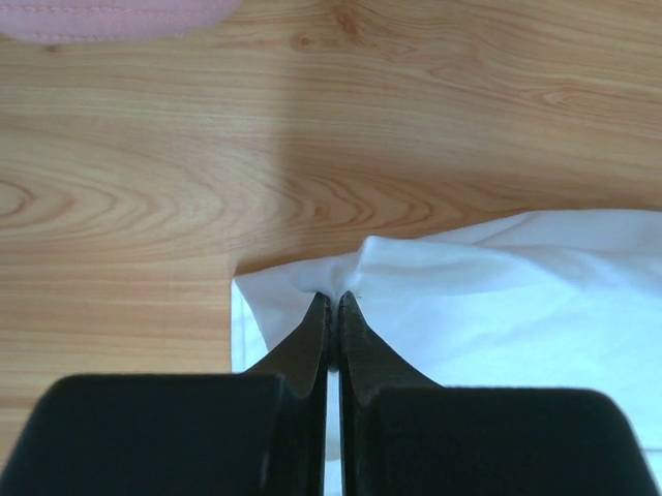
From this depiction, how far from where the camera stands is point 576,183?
0.200 meters

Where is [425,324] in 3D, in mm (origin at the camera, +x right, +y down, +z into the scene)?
(49, 41, 224)

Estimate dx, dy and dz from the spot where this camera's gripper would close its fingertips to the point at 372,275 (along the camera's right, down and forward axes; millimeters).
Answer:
(19, -8, 57)

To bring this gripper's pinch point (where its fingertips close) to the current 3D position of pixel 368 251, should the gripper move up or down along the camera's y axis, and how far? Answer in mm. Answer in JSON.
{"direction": "up", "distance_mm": 20}

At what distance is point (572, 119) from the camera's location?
0.614ft

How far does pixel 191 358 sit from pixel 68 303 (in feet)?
0.222

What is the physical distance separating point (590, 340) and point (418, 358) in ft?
0.349

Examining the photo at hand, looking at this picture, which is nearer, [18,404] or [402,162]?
[402,162]

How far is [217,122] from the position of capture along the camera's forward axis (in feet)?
0.572

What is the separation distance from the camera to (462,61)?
0.567ft

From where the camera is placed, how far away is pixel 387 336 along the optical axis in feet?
0.735

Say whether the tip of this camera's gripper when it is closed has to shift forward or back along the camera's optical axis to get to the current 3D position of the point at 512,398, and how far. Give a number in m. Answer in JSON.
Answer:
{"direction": "back", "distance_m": 0.117}

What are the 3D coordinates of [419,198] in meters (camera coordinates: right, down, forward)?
(0.040, -0.025, 0.196)

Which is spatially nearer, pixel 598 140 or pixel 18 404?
pixel 598 140

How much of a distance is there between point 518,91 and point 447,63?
0.119 ft

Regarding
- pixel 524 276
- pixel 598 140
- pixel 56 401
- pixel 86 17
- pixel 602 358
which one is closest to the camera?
pixel 56 401

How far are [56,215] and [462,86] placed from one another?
0.193 m

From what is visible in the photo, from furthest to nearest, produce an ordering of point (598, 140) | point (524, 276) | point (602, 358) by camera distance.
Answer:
point (602, 358), point (524, 276), point (598, 140)

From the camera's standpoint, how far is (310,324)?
110mm

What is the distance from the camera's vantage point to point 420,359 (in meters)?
0.233

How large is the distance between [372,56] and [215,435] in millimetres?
170

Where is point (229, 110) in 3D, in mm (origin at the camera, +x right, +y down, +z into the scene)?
(-47, -61, 173)

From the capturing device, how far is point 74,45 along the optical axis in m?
0.158

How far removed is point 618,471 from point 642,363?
288 mm

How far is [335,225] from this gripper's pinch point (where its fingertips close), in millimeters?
59

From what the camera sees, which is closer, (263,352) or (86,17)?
(86,17)

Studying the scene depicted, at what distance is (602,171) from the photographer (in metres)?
0.199
